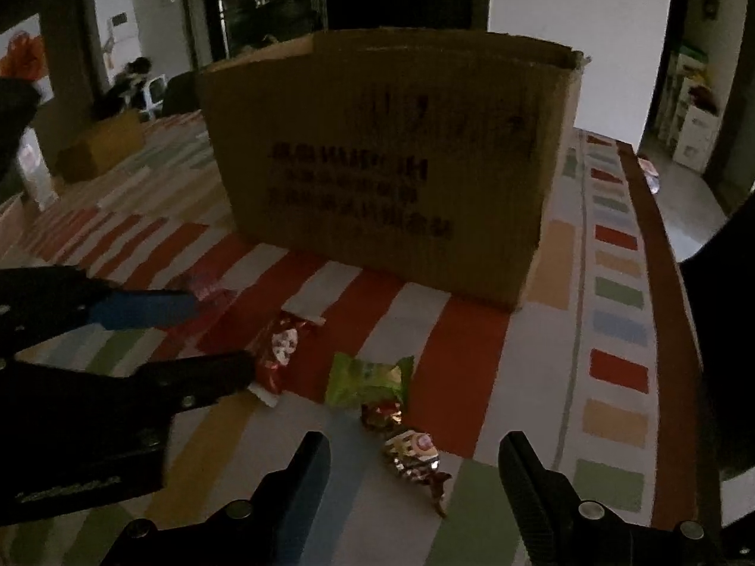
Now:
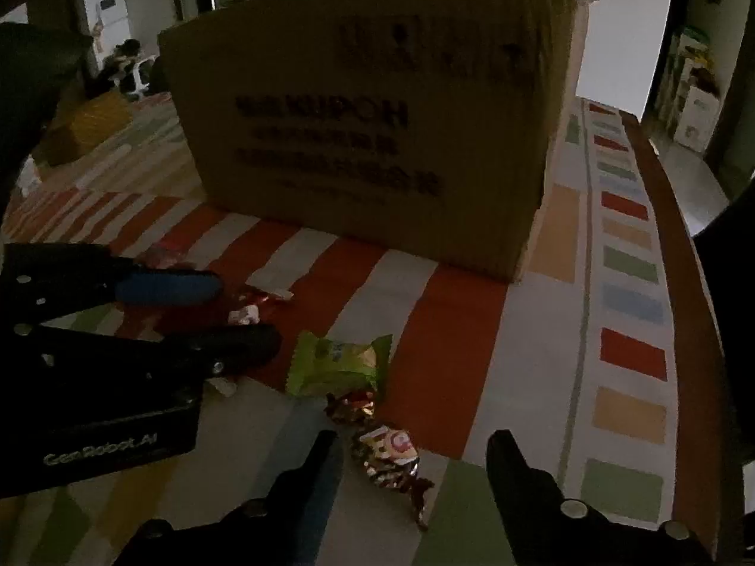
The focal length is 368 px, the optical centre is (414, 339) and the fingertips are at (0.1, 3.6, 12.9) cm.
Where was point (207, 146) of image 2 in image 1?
[242, 183]
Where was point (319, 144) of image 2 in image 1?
[348, 190]
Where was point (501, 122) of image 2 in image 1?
[504, 181]
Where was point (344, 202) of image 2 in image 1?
[366, 240]
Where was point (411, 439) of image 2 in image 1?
[432, 440]
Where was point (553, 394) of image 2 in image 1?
[548, 405]
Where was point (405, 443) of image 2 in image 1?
[428, 443]
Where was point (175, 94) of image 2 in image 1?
[211, 133]
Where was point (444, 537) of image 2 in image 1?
[460, 524]
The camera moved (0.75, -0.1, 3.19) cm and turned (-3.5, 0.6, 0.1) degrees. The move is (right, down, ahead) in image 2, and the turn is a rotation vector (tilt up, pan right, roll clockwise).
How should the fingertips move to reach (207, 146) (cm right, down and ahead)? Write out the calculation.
In image 1: (242, 183)
Lens distortion: too large to triangulate
Depth by eye ~ 18.8 cm
Right of the camera ~ -13.5 cm
Down from the camera ~ -12.7 cm
From the fingertips = (right, down, depth) - fingertips = (-13.5, -12.7, 18.8) - (0.1, 3.6, 12.9) = (-13.6, -16.3, 5.9) cm
Between the fingers? no
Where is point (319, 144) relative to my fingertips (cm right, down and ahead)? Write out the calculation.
In image 1: (348, 190)
Lens distortion: too large to triangulate
Depth by eye ~ 16.2 cm
Right of the camera ~ -4.8 cm
Down from the camera ~ -9.8 cm
From the fingertips = (right, down, depth) - fingertips = (-4.8, -9.8, 16.2) - (0.1, 3.6, 12.9) = (-4.9, -13.4, 3.3) cm
Between the fingers? no
